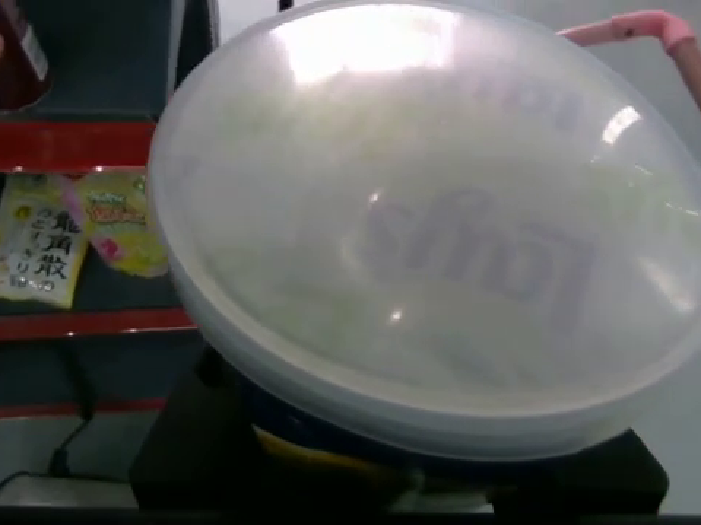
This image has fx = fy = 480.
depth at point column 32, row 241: 69.2 cm
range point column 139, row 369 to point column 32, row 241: 44.2 cm
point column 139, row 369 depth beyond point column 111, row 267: 32.1 cm
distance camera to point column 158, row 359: 105.5 cm
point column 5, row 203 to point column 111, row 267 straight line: 19.3 cm
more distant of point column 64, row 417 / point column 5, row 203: point column 64, row 417
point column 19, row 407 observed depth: 97.5 cm
